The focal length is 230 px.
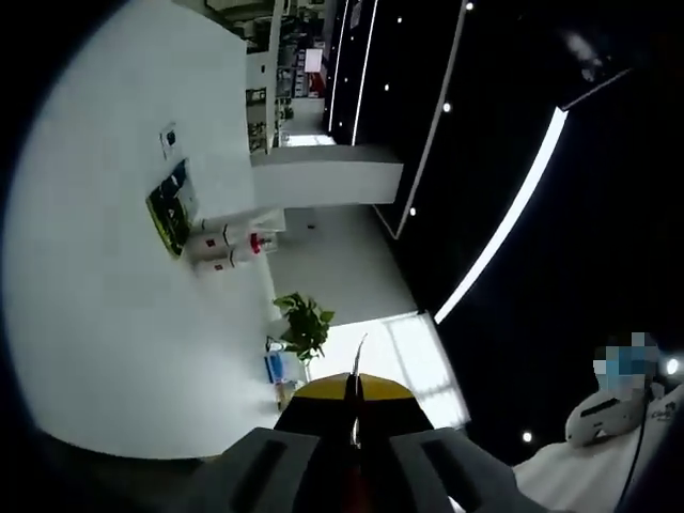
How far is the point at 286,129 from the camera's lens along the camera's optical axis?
5.04 metres

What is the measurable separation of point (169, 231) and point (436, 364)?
297.5 cm

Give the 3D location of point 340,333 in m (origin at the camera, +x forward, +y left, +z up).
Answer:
(2.686, 0.141, -0.778)

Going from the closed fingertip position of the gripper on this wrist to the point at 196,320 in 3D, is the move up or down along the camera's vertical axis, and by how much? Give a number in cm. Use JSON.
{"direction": "down", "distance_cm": 3.6}

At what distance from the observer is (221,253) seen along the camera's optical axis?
1.130 feet

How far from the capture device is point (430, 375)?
2475 millimetres

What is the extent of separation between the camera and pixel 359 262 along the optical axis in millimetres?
3360

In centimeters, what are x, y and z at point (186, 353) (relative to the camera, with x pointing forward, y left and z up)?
(25.7, 25.0, -12.5)

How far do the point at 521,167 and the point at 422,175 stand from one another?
143.4 cm

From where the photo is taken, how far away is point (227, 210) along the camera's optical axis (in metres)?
0.58

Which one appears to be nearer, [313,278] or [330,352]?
[330,352]

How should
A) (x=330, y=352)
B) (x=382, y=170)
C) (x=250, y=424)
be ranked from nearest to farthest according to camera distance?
(x=250, y=424) < (x=330, y=352) < (x=382, y=170)

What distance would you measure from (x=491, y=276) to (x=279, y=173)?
9.040ft

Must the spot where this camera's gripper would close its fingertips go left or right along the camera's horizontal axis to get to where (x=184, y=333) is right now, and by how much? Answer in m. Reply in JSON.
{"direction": "left", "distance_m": 0.253}

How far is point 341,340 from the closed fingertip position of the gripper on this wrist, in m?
2.64

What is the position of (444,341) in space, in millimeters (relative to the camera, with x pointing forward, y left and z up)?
(2790, -1252, -968)

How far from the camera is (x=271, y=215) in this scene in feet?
1.22

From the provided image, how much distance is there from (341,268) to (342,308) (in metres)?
0.62

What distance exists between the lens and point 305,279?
118.49 inches

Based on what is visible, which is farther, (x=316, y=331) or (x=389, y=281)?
(x=389, y=281)

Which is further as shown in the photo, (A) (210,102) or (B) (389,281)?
(B) (389,281)

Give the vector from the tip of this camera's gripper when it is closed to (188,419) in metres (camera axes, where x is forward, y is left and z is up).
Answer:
(0.073, 0.223, -0.155)

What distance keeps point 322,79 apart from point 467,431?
7.52 meters

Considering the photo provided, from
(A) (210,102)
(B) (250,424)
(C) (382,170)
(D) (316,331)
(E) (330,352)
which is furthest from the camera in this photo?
(C) (382,170)

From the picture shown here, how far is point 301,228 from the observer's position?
11.631ft

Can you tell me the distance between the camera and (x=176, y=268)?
27.0 centimetres

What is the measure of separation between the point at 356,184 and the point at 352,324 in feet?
6.08
